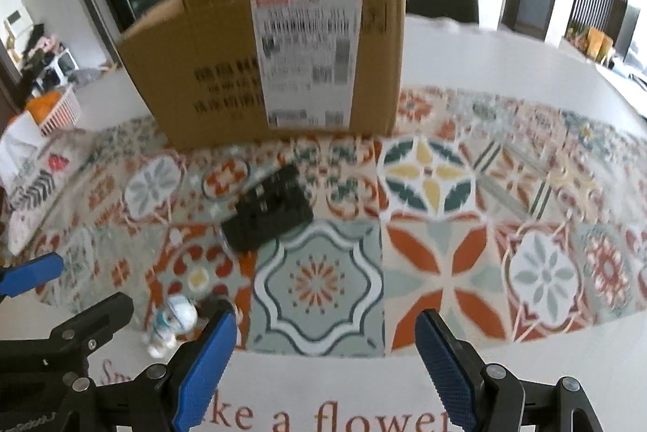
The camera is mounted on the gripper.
If a horizontal line swept up the image from its bottom edge, which would it touch first, the black ridged block near (269, 209) or the figurine?
the figurine
If you crop this photo from the bottom edge upward, is the black ridged block near (269, 209) the last of the two to be cut away, compared with the figurine?
yes
